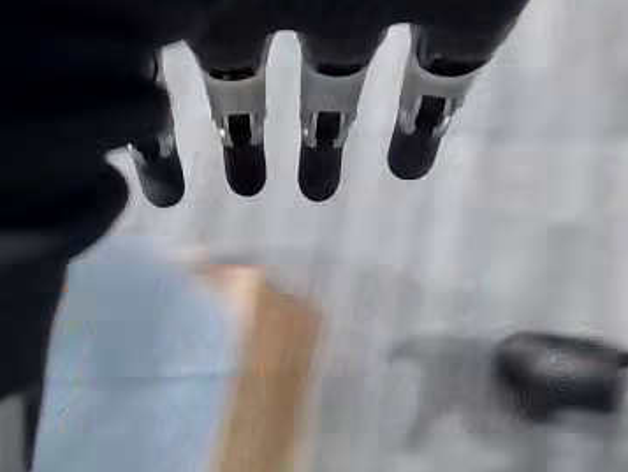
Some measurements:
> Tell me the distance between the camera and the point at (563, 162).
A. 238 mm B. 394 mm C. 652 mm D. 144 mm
C. 652 mm
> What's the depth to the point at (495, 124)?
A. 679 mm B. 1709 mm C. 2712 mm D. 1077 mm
A. 679 mm
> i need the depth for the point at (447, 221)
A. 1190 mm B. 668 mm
B. 668 mm
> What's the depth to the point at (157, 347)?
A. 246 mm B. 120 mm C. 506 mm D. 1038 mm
C. 506 mm
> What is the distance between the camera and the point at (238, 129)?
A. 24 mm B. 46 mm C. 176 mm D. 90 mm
C. 176 mm
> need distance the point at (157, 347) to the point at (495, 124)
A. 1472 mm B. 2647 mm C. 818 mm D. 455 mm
D. 455 mm
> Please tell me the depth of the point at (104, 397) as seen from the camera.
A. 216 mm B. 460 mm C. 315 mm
B. 460 mm
